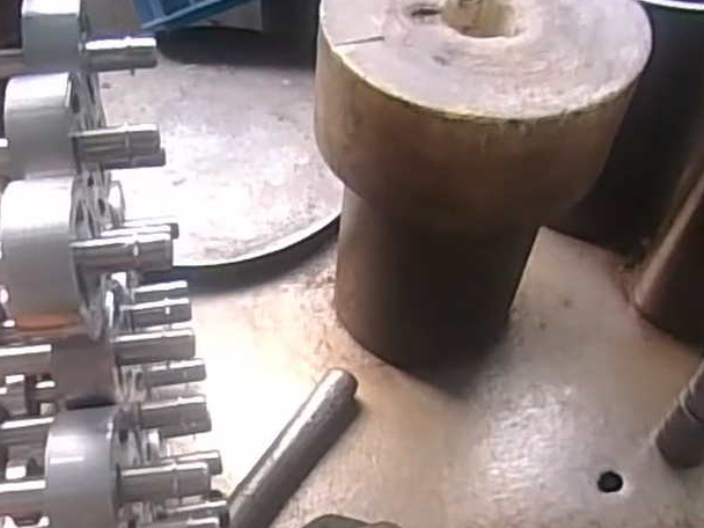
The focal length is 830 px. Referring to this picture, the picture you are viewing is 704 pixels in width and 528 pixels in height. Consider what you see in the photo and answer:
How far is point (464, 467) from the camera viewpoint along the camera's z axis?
0.489 metres

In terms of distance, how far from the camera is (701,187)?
0.507 metres

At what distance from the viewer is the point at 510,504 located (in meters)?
0.477

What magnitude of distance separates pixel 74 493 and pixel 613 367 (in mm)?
385

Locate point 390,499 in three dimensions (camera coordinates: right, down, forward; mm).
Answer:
(20, 132, 470)

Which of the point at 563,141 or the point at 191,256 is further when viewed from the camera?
the point at 191,256

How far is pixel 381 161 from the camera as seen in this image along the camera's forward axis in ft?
1.272

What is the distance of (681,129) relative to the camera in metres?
0.559

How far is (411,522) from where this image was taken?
0.464 metres

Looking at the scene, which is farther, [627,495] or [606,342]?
[606,342]

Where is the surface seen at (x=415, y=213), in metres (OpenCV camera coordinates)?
(0.028, -0.024, 0.404)

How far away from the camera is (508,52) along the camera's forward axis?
38.0cm

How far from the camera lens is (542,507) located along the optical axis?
0.479m

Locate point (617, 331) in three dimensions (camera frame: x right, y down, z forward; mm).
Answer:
(169, 44, 564)

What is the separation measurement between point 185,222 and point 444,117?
0.857 ft

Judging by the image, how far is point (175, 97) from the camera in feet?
2.136

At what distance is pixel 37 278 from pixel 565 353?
0.387m

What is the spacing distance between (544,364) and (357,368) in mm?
118

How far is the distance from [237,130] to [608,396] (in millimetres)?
321

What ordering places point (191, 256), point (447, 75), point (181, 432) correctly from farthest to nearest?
point (191, 256) > point (181, 432) > point (447, 75)

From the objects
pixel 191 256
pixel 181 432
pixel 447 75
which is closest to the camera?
pixel 447 75

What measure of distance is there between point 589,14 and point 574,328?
0.225m

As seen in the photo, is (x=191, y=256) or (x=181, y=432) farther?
(x=191, y=256)
